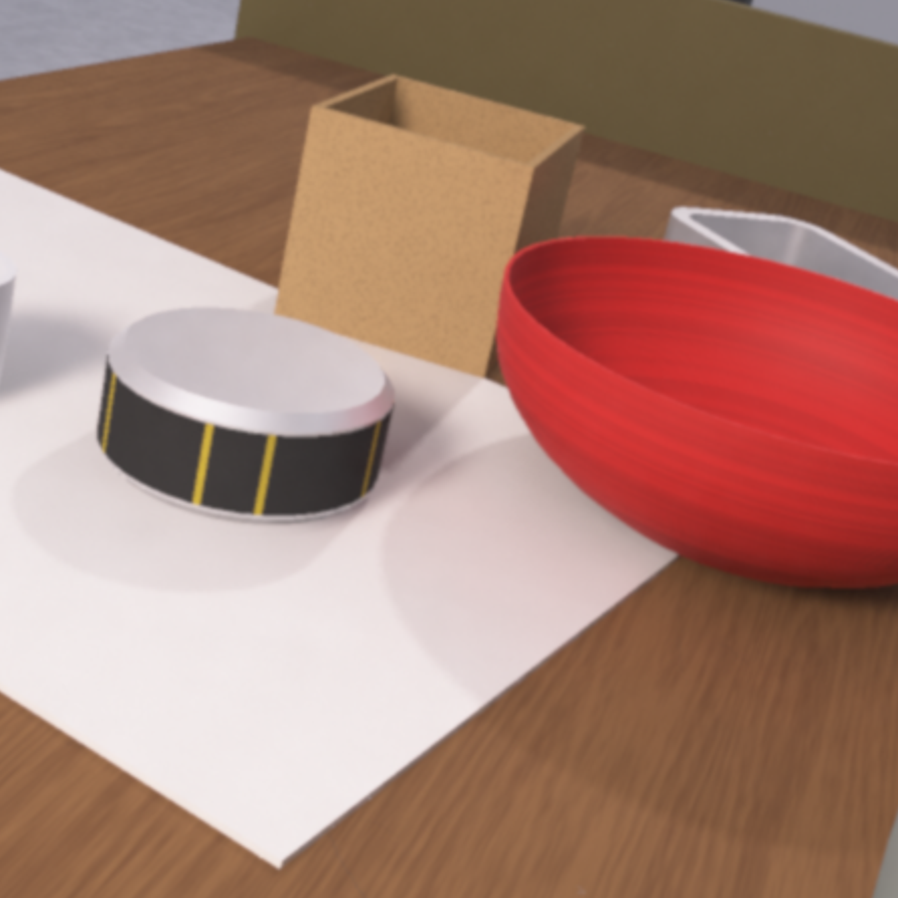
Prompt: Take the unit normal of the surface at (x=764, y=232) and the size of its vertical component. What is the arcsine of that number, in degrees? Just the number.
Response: 0

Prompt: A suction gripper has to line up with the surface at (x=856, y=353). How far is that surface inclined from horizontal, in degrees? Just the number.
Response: 71

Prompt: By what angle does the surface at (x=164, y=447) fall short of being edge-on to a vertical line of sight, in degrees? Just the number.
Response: 0

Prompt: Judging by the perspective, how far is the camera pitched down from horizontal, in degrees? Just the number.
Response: 24

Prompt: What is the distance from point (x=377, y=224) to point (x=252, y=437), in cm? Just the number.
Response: 17

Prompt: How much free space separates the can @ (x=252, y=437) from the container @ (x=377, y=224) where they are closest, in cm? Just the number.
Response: 9

